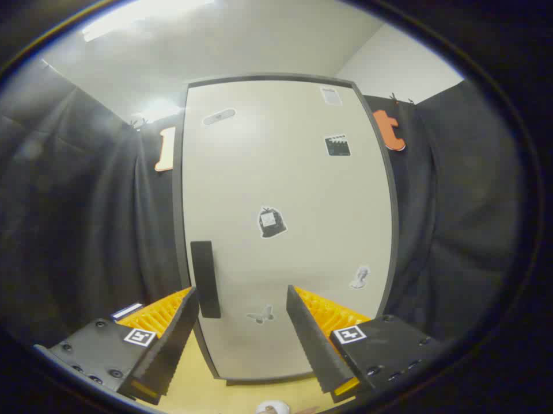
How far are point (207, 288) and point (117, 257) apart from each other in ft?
2.353

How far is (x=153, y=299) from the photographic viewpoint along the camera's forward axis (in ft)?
2.261

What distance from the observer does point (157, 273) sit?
72.1cm

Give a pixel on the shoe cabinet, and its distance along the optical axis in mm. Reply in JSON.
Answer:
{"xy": [288, 230], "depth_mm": 271}

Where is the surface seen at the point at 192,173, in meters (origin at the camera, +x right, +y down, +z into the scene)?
(-0.129, -0.062, 0.271)

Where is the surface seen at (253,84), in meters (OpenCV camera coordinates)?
(-0.033, -0.276, 0.292)

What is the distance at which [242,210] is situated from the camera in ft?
0.886

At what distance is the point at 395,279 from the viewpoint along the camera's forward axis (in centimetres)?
80.6

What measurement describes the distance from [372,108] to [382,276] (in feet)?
3.328

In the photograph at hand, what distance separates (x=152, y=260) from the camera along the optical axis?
2.391 feet

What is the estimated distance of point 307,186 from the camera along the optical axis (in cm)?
27.8

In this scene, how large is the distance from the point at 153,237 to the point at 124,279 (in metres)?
0.290

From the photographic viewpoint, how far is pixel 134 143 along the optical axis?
2.602 ft

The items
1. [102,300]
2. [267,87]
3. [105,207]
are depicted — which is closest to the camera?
[267,87]

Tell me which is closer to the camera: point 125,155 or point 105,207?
point 105,207

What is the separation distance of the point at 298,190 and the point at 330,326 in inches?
8.67

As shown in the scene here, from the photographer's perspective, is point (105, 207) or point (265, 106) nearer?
point (265, 106)

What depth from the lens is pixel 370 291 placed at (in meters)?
0.270

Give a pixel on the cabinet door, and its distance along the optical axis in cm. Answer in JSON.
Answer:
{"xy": [276, 172], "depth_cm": 27.7}

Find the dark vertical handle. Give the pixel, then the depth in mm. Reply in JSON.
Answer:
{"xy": [205, 279], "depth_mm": 240}
